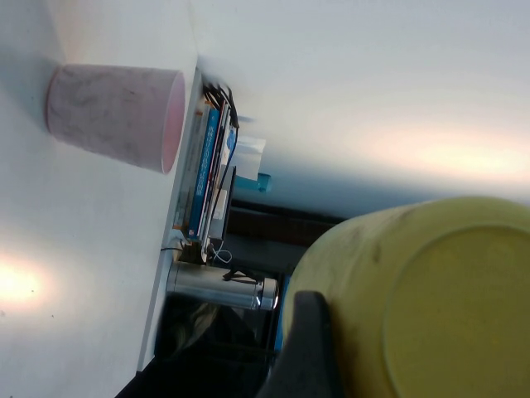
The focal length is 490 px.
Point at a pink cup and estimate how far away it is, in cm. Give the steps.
Location: (118, 112)
Endpoints: (47, 104), (182, 123)
Size in pixels = sqrt((182 - 47)^2 + (123 - 104)^2) = 136 px
True size: about 10.0 cm
Distance = focal length * true size / size in pixels = 490 * 10.0 / 136 = 36.0 cm
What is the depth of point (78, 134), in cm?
35.6
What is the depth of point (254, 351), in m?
1.72
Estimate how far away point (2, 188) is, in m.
0.31
